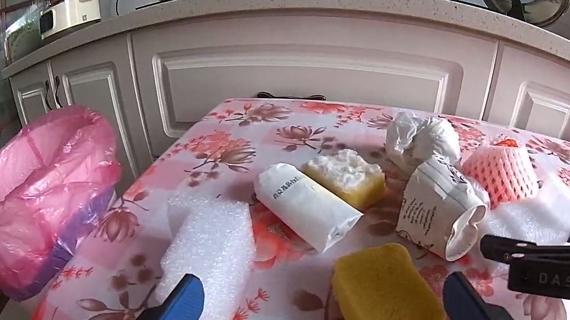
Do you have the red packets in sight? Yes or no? no
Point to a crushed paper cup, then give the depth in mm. <441, 210>, 199 millimeters
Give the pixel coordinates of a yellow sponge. <385, 304>
